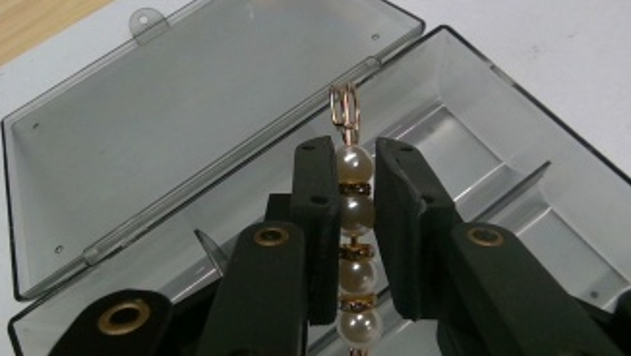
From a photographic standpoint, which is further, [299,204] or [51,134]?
[51,134]

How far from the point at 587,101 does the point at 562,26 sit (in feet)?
0.141

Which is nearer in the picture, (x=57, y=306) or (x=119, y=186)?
(x=57, y=306)

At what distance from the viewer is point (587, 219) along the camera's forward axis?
151 mm

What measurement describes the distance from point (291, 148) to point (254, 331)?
0.368 feet

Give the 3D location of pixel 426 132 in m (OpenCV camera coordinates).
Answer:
(0.049, -0.020, 0.185)

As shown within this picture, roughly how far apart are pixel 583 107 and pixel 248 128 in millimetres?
148

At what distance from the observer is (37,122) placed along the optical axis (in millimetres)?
219

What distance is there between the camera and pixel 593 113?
6.95 inches

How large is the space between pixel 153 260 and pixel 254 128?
0.070m

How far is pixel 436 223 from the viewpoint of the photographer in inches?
3.19

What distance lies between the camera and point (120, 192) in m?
0.192

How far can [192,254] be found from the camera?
173 mm

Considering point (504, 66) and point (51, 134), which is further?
point (51, 134)

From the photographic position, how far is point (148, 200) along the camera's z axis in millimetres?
187

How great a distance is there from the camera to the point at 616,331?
0.062 metres

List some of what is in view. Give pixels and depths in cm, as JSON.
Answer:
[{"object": "pearl earring", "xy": [355, 229], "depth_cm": 10.6}, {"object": "open grey plastic box", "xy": [535, 120], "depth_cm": 14.2}]

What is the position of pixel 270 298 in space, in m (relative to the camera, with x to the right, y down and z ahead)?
(-0.006, 0.017, 0.061)
